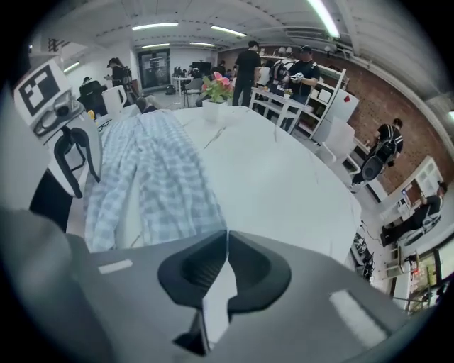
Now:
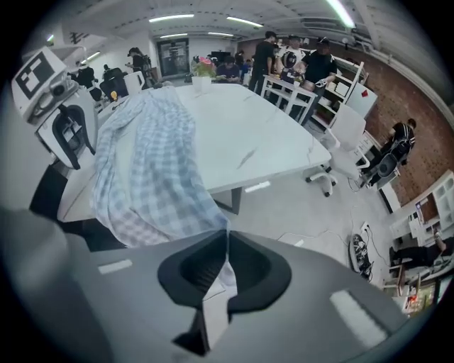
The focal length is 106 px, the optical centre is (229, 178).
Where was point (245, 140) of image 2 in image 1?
[323, 229]
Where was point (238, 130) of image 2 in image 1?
[311, 214]
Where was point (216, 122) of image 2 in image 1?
[285, 202]
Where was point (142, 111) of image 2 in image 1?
[143, 172]
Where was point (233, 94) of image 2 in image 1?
[257, 129]
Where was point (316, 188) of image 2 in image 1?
hidden
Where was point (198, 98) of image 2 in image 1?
[222, 138]
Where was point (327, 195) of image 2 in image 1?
hidden
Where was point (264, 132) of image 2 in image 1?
[326, 205]
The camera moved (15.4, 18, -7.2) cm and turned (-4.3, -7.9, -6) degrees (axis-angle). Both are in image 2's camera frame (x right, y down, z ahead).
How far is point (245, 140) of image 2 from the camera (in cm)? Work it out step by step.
Same point in image 1: (323, 229)
Lens distortion: too large to triangulate
Depth ≈ 20.6 cm
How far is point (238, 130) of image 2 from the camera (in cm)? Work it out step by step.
Same point in image 1: (311, 214)
Lens distortion: too large to triangulate
Depth ≈ 22.5 cm
